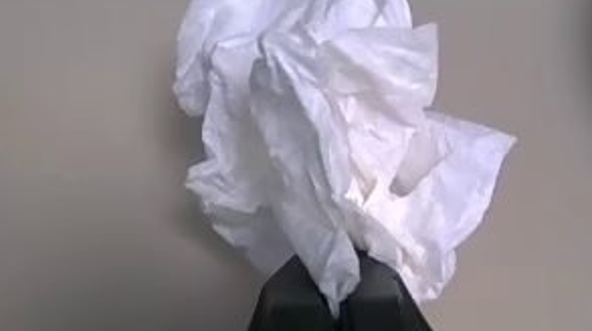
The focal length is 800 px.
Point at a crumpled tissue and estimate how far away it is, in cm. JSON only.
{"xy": [328, 114], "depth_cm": 11.4}
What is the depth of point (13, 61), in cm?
18.8
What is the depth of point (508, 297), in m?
0.147
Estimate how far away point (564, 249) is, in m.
0.154
